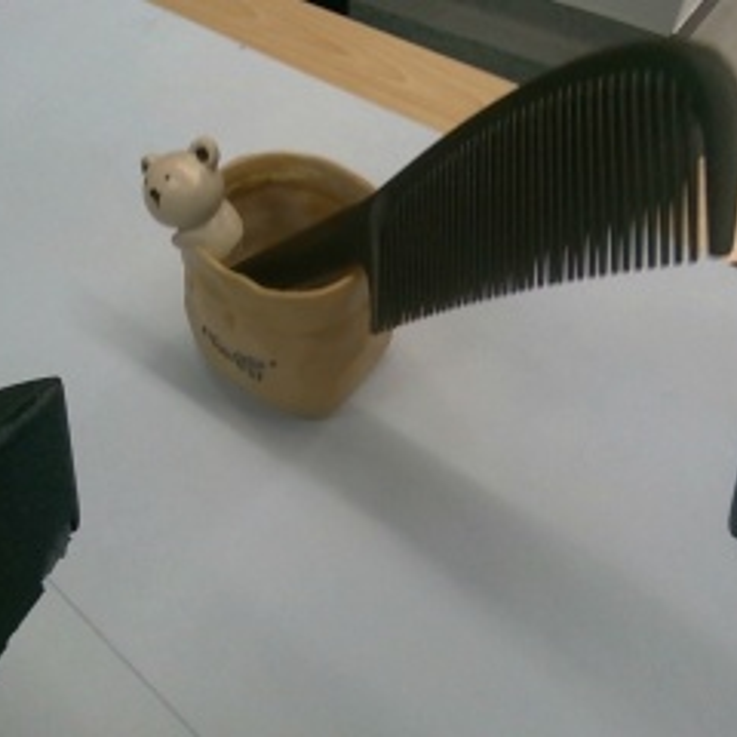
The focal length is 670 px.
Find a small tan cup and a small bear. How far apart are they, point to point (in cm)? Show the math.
Small tan cup: pixel (284, 342), depth ≈ 23.2 cm
Small bear: pixel (188, 207), depth ≈ 21.6 cm
Difference in the image plane ≈ 5.2 cm
Depth difference = 23.2 - 21.6 = 1.6 cm
Straight-line distance = sqrt(difference in the image plane^2 + depth difference^2) = sqrt(5.2^2 + 1.6^2) = 5.4 cm
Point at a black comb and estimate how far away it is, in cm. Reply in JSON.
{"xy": [569, 188], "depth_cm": 14.1}
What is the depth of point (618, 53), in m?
0.135
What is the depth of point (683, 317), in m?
0.298
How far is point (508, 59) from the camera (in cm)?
159.9
